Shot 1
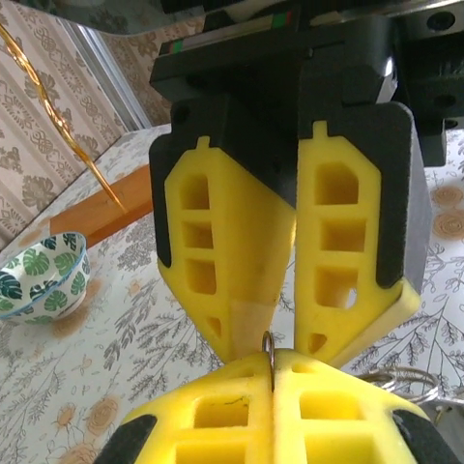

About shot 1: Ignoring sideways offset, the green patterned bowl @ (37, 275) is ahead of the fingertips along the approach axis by thirty-one centimetres.
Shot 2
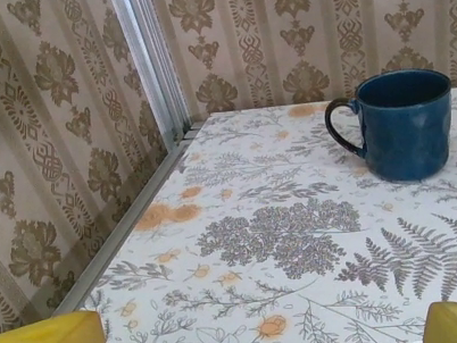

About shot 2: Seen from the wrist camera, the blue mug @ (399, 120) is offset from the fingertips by thirteen centimetres to the right.
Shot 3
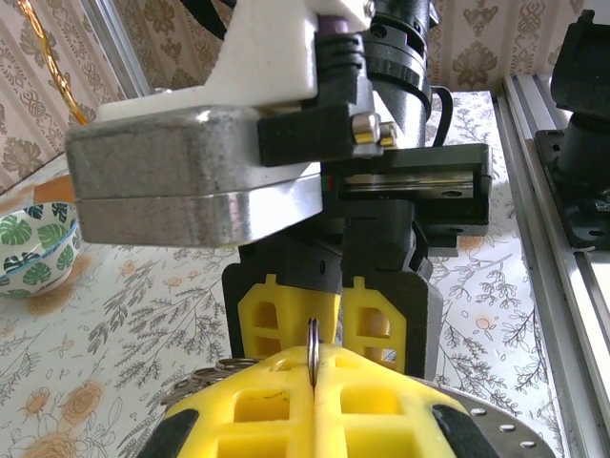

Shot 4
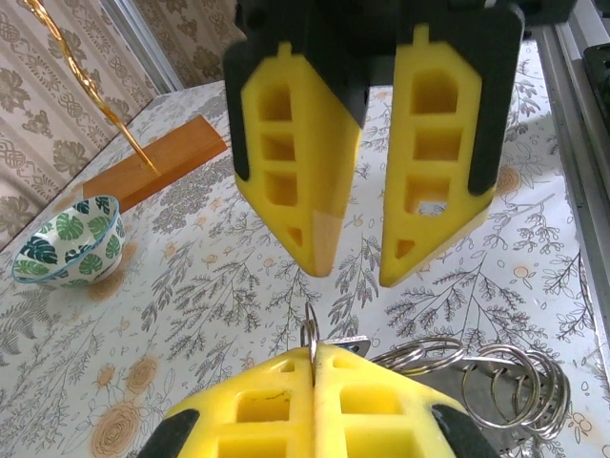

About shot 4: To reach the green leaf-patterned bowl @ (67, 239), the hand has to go left.
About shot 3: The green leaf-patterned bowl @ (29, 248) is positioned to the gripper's left.
